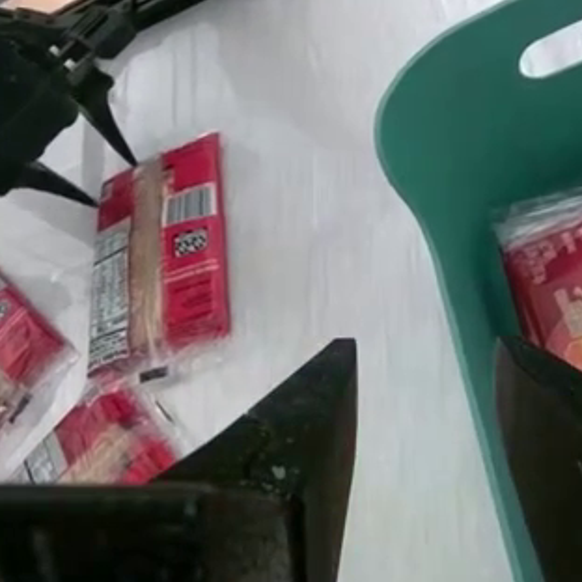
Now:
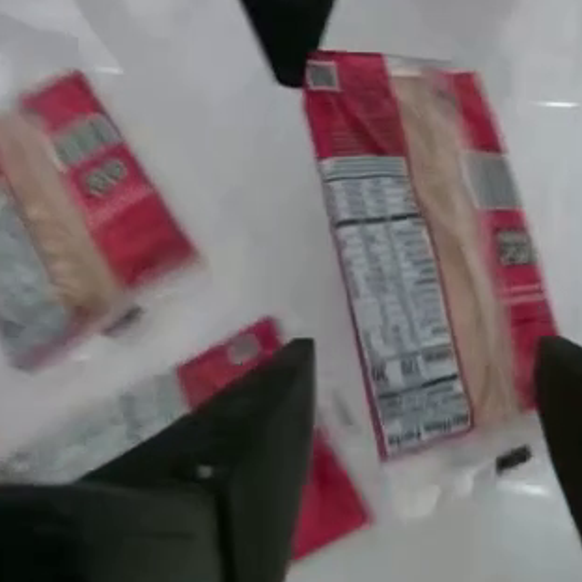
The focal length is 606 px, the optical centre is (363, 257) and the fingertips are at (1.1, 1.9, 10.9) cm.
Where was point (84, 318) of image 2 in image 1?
out of view
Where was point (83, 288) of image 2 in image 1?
out of view
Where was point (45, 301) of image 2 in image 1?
out of view
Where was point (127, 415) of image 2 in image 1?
[29, 471]
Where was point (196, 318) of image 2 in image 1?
[67, 387]
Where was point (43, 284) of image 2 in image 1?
out of view
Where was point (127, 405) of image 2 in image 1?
[26, 465]
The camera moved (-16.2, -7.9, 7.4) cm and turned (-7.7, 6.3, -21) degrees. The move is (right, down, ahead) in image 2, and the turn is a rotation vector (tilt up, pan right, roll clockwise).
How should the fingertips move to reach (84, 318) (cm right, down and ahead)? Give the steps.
Same point in image 1: out of view, so can't triangulate
Estimated depth ≈ 30.1 cm
Right of the camera = (x - centre x) × depth / focal length = (84 - 363) × 30.1 / 606 = -13.9 cm
Down from the camera = (y - centre y) × depth / focal length = (318 - 257) × 30.1 / 606 = 3.0 cm
From the fingertips = (right, down, depth) - fingertips = (-13.9, 3.0, 30.1) - (1.1, 1.9, 10.9) = (-15.0, 1.1, 19.2) cm
If I closed now, would that point be between the fingertips? no
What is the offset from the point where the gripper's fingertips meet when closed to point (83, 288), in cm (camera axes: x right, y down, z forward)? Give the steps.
Same point in image 1: out of view, so can't triangulate
Estimated depth ≈ 30.6 cm
Right of the camera ≈ -14.3 cm
Down from the camera ≈ 1.5 cm
From the fingertips = (right, down, depth) - fingertips = (-14.3, 1.5, 30.6) - (1.1, 1.9, 10.9) = (-15.4, -0.4, 19.7) cm
If I closed now, would that point be between the fingertips? no
